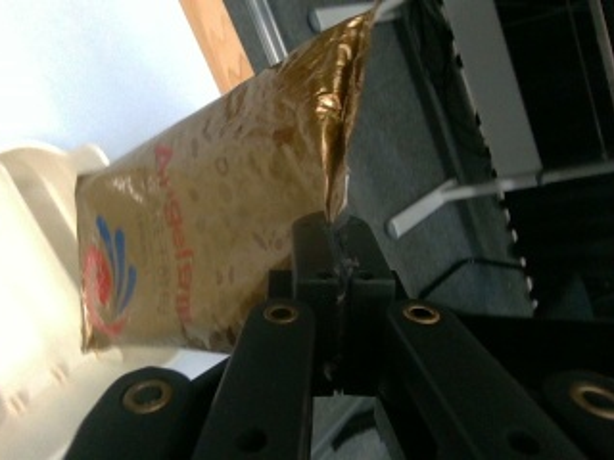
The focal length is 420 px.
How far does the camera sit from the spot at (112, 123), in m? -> 0.302 meters
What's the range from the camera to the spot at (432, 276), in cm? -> 173.1 centimeters
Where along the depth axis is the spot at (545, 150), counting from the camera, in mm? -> 1559 millimeters
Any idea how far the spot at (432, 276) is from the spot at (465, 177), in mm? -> 529 millimeters
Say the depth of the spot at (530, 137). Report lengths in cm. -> 145.6 centimeters
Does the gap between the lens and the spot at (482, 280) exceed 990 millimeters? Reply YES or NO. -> YES
